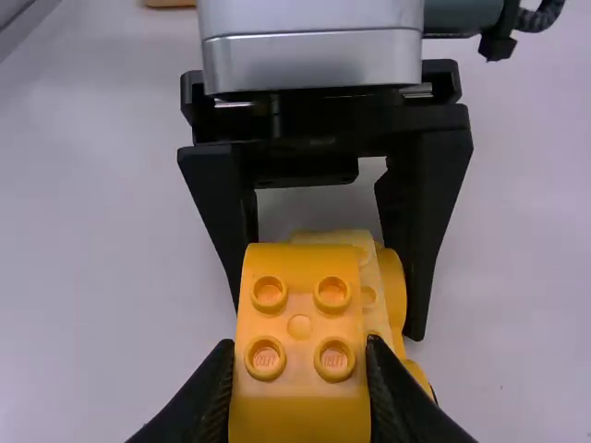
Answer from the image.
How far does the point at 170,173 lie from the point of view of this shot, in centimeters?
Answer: Approximately 22.3 centimeters.
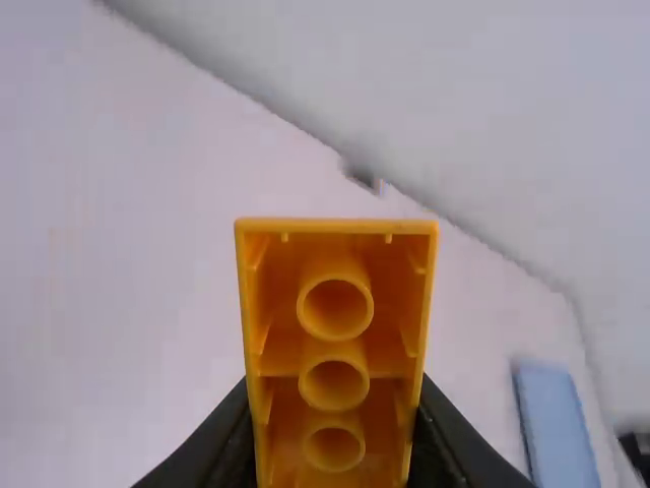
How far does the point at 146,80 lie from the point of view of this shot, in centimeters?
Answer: Approximately 33.0 centimeters.
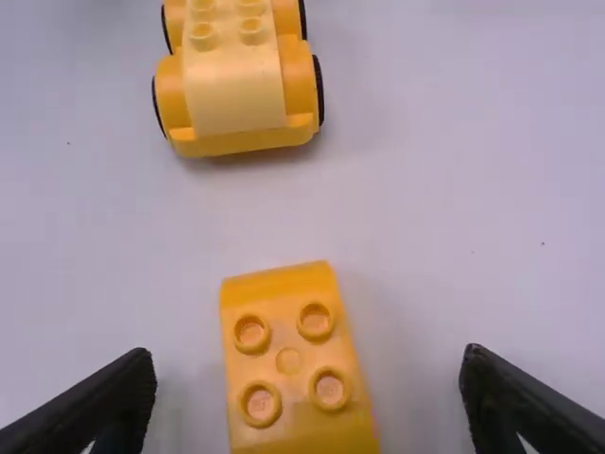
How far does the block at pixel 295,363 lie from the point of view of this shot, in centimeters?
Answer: Approximately 8.5 centimeters.
